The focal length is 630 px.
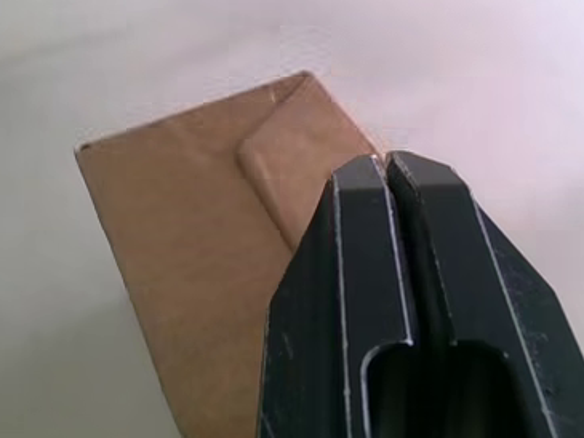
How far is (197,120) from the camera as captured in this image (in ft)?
0.450

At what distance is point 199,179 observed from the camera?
129 mm

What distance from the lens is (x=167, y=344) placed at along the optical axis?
0.112m

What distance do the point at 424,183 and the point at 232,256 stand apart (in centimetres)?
5.2

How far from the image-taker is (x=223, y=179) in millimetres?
128

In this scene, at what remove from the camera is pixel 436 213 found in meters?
0.072

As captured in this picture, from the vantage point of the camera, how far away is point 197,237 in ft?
0.404

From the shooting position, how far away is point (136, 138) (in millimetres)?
136

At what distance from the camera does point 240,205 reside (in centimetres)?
12.4

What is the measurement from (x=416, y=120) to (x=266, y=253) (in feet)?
0.410

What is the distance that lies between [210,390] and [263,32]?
17.6 centimetres

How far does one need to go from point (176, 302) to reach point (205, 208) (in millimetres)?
20

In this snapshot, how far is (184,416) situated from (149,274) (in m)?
0.030

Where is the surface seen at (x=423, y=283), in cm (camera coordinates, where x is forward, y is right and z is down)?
(6.7, 1.4, 0.7)

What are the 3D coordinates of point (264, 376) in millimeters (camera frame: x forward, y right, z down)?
(63, -3, 15)

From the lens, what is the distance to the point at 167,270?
0.122 m

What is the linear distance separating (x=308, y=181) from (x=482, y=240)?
58mm

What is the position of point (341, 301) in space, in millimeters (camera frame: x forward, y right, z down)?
(64, 5, 8)
